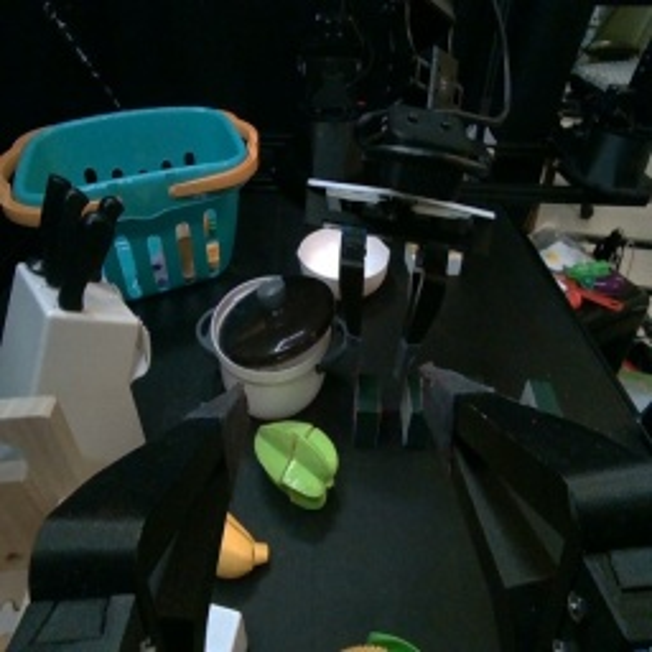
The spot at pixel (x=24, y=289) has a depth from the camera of 28.1 centimetres.
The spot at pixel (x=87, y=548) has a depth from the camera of 6.9 centimetres.
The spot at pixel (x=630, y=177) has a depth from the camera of 69.0 centimetres.
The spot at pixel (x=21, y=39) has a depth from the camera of 60.2 centimetres.
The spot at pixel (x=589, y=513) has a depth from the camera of 7.1 centimetres.
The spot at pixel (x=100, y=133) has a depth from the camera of 53.1 centimetres.
